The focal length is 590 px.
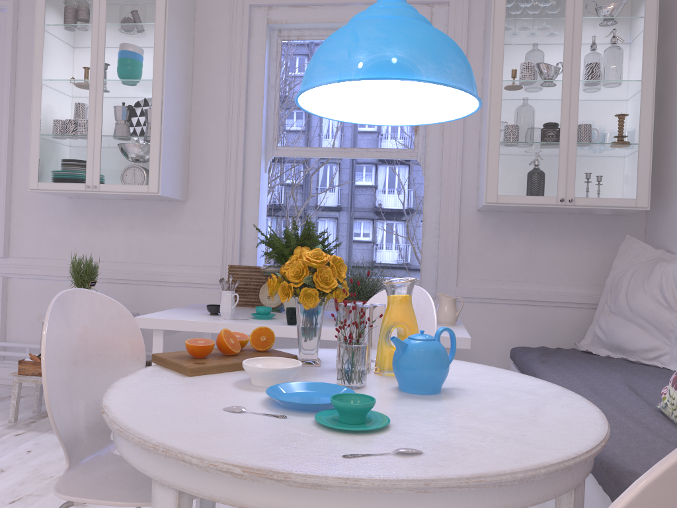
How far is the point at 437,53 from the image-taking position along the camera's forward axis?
1569 mm

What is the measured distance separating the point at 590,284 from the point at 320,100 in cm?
218

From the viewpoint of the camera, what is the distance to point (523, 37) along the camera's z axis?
3050mm

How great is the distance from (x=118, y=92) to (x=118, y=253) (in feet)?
3.35

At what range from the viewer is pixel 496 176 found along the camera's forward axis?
10.1ft

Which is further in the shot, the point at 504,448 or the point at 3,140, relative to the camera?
the point at 3,140

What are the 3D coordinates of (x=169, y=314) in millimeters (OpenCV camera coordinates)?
(-819, 293, 2841)

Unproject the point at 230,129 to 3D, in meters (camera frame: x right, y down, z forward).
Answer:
(-0.68, -0.78, 3.67)

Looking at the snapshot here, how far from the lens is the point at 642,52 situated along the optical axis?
9.74 feet

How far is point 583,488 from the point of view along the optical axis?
1.12m

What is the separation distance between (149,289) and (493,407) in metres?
2.91

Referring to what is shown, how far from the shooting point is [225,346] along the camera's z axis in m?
1.63

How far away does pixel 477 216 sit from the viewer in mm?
3467

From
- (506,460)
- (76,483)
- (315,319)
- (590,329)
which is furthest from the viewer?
(590,329)

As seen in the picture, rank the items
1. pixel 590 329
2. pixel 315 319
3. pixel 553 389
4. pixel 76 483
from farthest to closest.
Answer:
pixel 590 329 > pixel 315 319 > pixel 553 389 > pixel 76 483

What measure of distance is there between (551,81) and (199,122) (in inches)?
82.2

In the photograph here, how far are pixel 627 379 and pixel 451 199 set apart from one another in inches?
57.2

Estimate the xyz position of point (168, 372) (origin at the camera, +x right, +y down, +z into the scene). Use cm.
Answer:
(-44, 31, 151)

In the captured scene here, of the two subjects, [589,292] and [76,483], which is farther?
[589,292]

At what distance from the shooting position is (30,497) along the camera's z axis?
2.17 meters

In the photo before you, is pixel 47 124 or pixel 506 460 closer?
pixel 506 460

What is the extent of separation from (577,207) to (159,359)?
2292mm

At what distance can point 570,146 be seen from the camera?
301 cm
